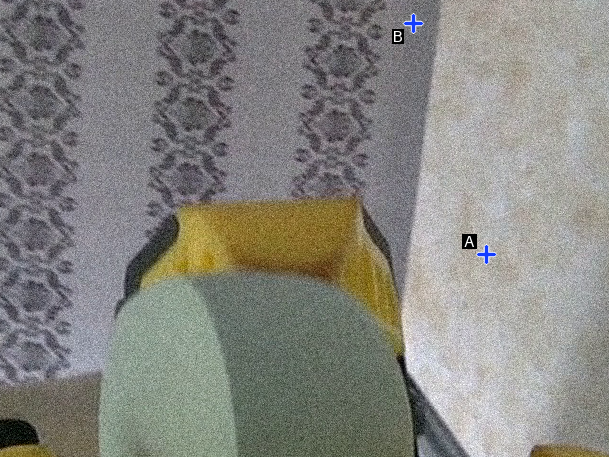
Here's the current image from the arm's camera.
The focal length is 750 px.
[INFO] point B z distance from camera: 68.9 cm
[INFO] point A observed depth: 52.2 cm
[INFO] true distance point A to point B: 26.7 cm
